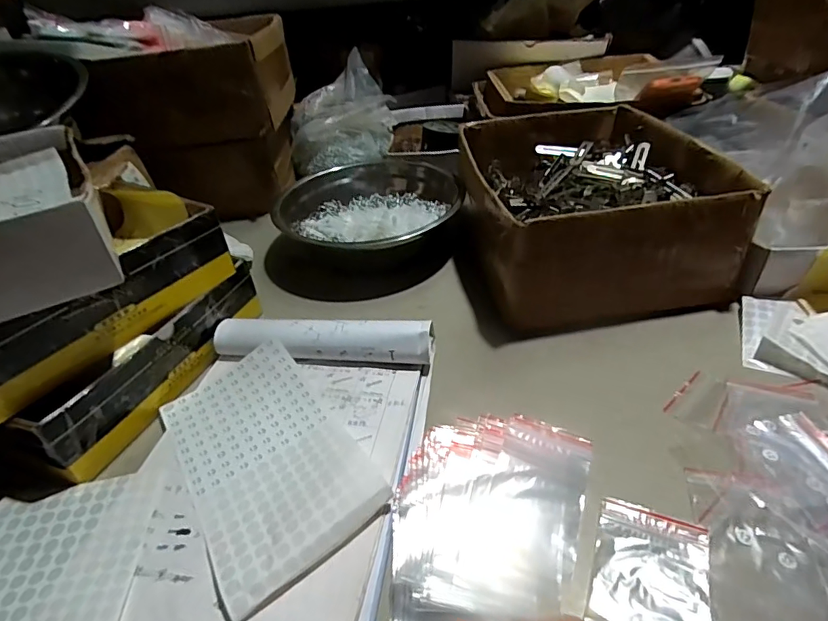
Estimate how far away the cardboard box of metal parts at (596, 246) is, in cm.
59.2
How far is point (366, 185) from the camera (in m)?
0.61
